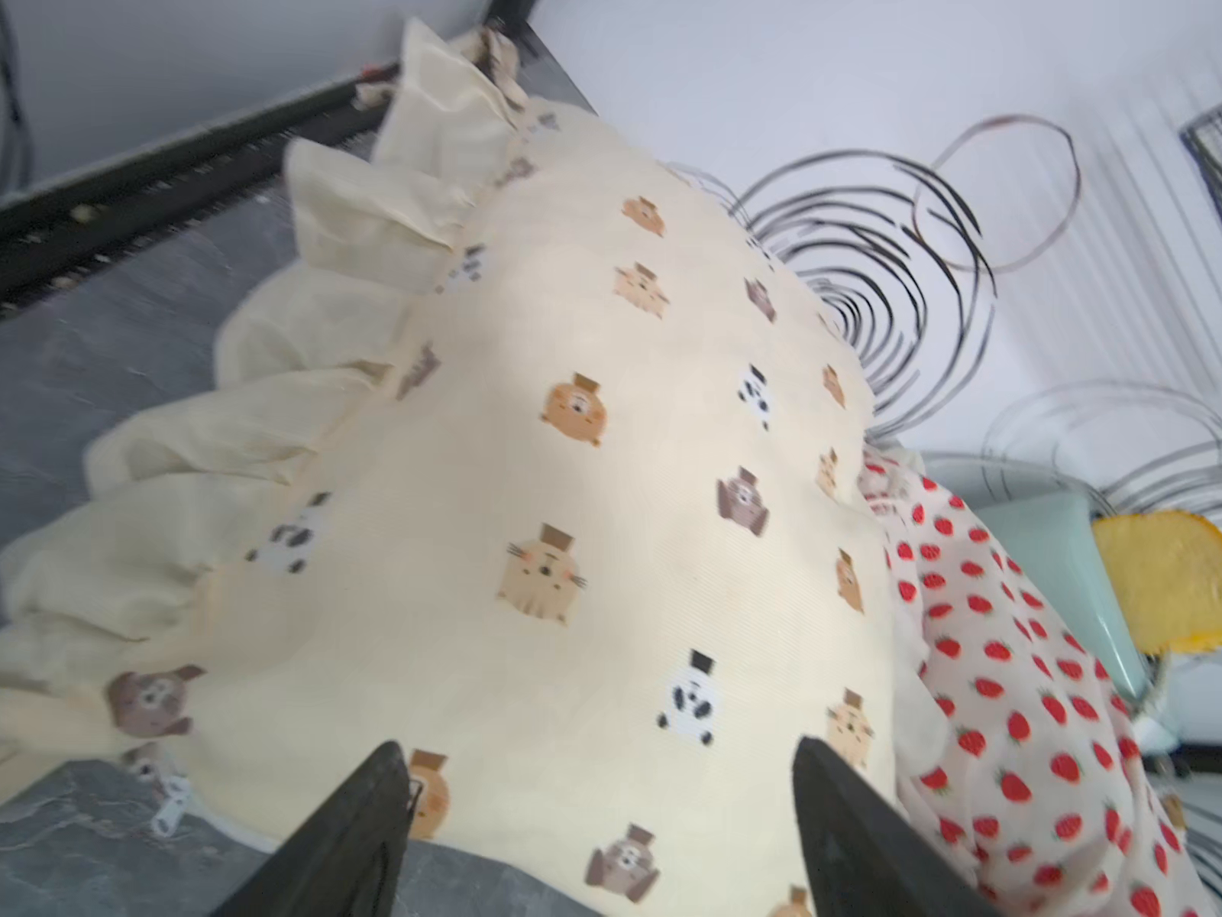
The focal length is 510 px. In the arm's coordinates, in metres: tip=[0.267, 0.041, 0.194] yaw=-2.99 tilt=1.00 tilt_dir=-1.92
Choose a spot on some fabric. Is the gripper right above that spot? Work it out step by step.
Fabric: at (1034, 804)
Going straight down, the gripper lands at: (447, 723)
Offset right in the picture ≈ 0.380 m
Offset up in the picture ≈ -0.061 m
Picture right, in the arm's axes = (cos(yaw), sin(yaw)) = (cos(-2.99), sin(-2.99)) = (-0.989, -0.151)
Picture up, in the arm's axes = (-sin(yaw), cos(yaw)) = (0.151, -0.989)
Move = offset right · picture right + offset up · picture up = 0.380 · (-0.989, -0.151) + (-0.061) · (0.151, -0.989) = (-0.385, 0.003) m
New position = tip + move = (0.267, 0.041) + (-0.385, 0.003) = (-0.118, 0.044) m
Distance to move = √((-0.385)² + 0.003²) = 0.385 m
Lined up (within 0.02 m)? 0.385 ≥ 0.02, so no
